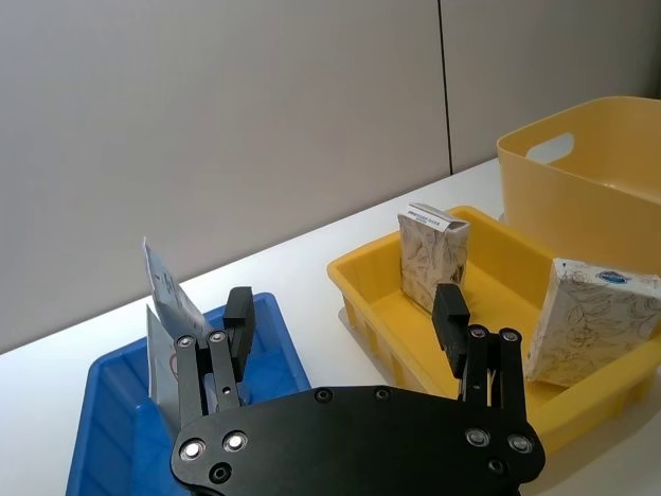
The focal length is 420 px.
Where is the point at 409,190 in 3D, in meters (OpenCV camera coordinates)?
(0.131, -0.096, 0.690)

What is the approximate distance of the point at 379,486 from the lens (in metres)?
0.10

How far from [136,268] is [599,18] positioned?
2.650ft

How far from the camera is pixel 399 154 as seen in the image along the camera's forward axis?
64.6 cm

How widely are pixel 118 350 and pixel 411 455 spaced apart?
0.36m

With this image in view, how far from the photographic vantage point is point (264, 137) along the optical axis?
20.92 inches

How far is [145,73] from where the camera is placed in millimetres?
437

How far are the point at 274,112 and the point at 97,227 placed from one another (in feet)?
0.83

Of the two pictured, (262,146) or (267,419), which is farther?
(262,146)

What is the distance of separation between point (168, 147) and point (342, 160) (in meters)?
0.24

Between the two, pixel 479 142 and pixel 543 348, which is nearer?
pixel 543 348

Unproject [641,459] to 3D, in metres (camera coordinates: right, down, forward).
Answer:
(0.222, 0.151, 0.294)

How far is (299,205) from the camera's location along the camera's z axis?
0.60 metres

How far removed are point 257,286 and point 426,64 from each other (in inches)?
15.35

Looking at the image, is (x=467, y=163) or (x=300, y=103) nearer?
(x=300, y=103)

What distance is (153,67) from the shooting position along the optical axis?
1.436 feet

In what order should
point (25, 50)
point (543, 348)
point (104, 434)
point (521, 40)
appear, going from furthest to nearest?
point (521, 40) > point (25, 50) > point (104, 434) > point (543, 348)

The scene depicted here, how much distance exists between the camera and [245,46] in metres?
0.47

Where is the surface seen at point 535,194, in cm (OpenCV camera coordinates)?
(20.6, -5.4, 41.8)

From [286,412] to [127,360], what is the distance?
1.075ft

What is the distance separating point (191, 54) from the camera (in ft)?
1.47

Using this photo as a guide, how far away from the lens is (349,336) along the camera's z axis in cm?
44.0

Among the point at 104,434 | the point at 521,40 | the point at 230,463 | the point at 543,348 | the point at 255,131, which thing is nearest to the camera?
the point at 230,463
